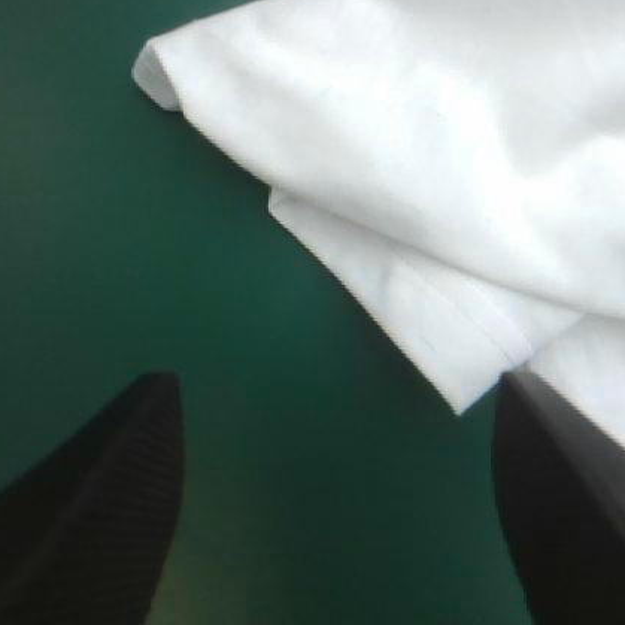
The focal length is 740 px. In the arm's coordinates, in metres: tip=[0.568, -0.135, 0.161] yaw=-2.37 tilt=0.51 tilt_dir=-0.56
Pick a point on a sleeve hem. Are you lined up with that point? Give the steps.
Sleeve hem: at (461, 340)
Spot straight below the gripper: (379, 387)
Error right in the picture ≈ 0.020 m
Error up in the picture ≈ 0.012 m
Picture right, in the arm's axes = (cos(yaw), sin(yaw)) = (cos(-2.37), sin(-2.37)) = (-0.717, -0.697)
Picture up, in the arm's axes = (-sin(yaw), cos(yaw)) = (0.697, -0.717)
Move = error right × picture right + error up × picture up = 0.020 × (-0.717, -0.697) + 0.012 × (0.697, -0.717) = (-0.006, -0.023) m
Target = tip + move = (0.568, -0.135) + (-0.006, -0.023) = (0.562, -0.158) m
Length of the move = √((-0.006)² + (-0.023)²) = 0.024 m
Lined up (within 0.02 m)? 0.024 ≥ 0.02, so no
